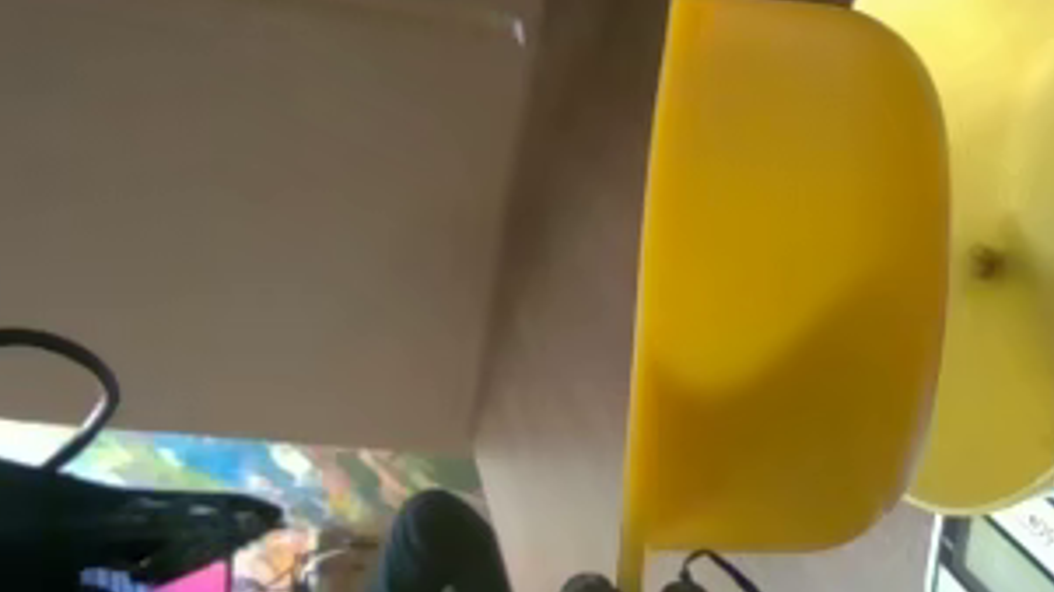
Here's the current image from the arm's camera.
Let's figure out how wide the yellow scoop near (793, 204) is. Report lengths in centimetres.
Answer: 2.9
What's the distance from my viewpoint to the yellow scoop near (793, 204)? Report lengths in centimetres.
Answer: 10.8
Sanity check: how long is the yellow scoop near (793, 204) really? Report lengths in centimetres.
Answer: 5.5
